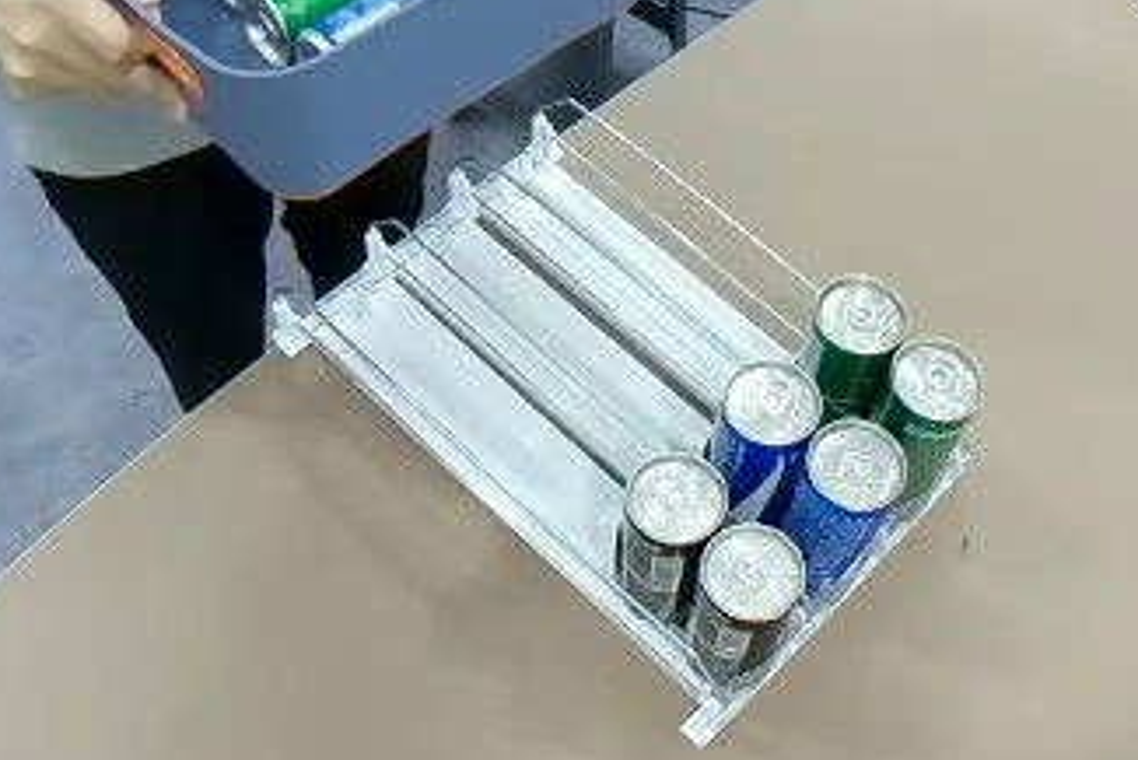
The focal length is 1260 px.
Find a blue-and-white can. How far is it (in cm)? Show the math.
Position in the image: (772, 408)
Endpoints: (714, 426), (804, 456)
Apparent size = sqrt((804 - 714)^2 + (456 - 426)^2) = 95 px
Physical size ≈ 4.8 cm
Distance = focal length * physical size / apparent size = 1260 * 4.8 / 95 = 63.7 cm
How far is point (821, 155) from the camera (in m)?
0.902
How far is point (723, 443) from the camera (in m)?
0.658
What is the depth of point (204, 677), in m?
0.680
